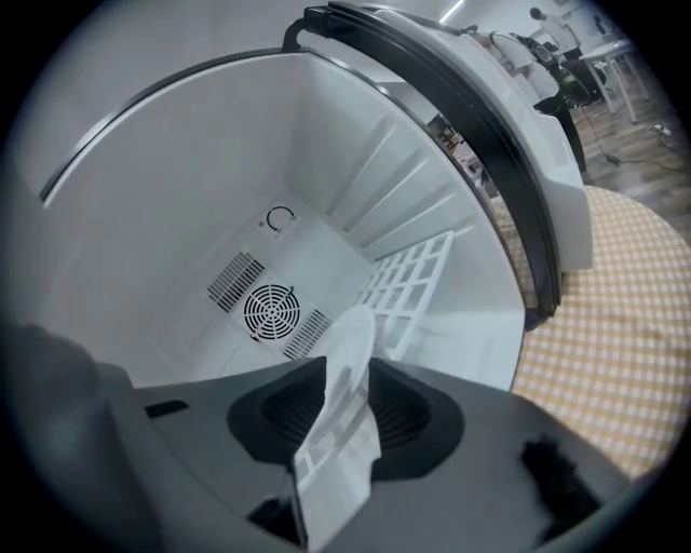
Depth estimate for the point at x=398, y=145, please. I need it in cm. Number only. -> 12.1
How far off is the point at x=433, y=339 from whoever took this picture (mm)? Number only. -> 277
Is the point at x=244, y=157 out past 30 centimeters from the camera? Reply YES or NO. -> NO
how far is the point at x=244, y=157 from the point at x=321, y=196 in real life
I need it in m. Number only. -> 0.119
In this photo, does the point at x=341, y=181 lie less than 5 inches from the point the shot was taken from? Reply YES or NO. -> NO
